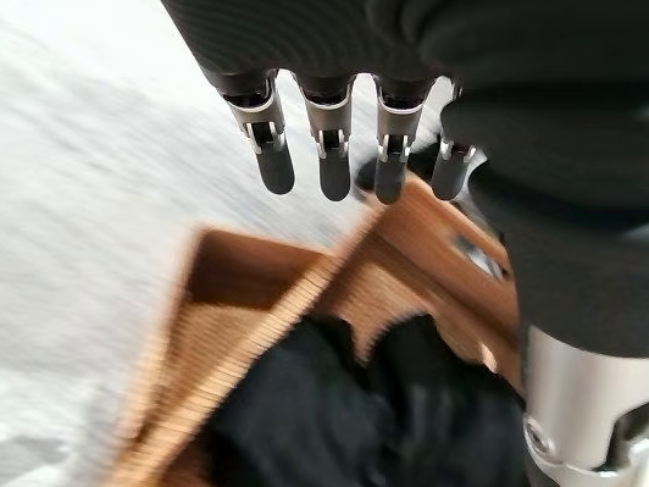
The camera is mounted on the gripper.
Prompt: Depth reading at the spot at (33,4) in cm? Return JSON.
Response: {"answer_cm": 73.0}

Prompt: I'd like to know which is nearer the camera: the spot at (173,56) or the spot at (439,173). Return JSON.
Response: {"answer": "spot at (439,173)"}

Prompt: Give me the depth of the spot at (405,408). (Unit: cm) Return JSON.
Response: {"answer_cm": 34.2}

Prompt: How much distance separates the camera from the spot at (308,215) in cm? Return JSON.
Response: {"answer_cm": 68.4}

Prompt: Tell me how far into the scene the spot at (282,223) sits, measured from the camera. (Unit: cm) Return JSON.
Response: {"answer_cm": 66.0}

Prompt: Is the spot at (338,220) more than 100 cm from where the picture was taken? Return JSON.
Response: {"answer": false}

